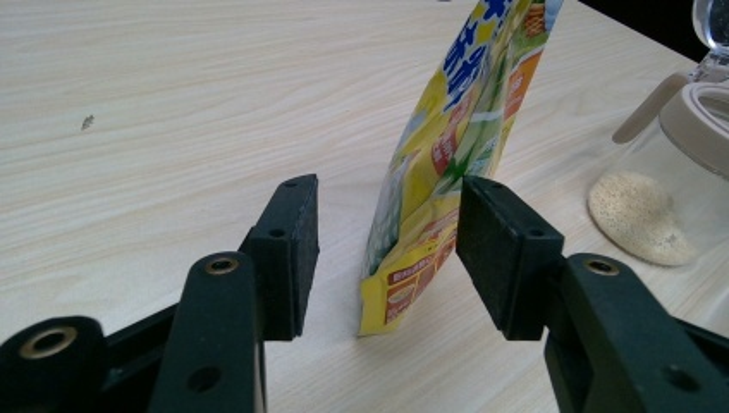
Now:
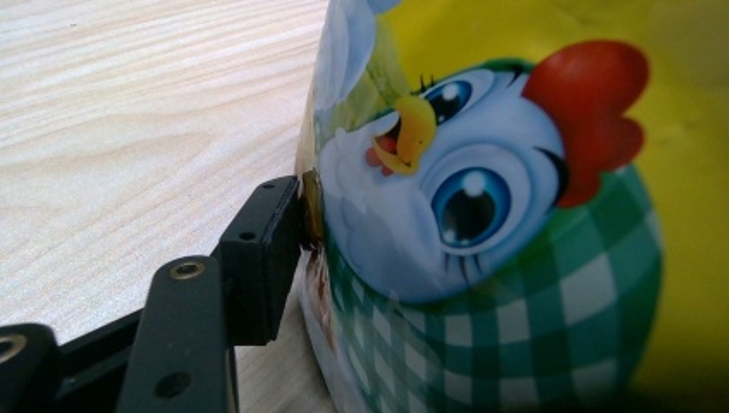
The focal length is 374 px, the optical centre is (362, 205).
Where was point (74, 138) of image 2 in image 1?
[360, 173]
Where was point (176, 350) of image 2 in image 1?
on the gripper
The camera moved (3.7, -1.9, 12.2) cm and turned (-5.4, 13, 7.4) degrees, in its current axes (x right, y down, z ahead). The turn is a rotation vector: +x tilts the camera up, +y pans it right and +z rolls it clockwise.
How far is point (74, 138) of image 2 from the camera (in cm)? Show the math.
Same point in image 1: (360, 173)
Lens distortion: small
Corrected for the turn = (360, 173) rotated by (5.4, -13, -7.4) degrees = (266, 142)
Parallax in x = 266 - 74 = 192 px
Pixels from centre = 266 - 362 = -96 px
Depth = (focal length * move right - pixels from centre * move ahead) / parallax = (374 * 3.7 - (-96) * 12.2) / 192 = (1383.8 - (-1171.2)) / 192 = 2555 / 192 = 13.3 cm
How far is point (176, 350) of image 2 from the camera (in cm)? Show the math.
Same point in image 1: it moves with the camera, so can't triangulate
Estimated depth ≈ 5.0 cm
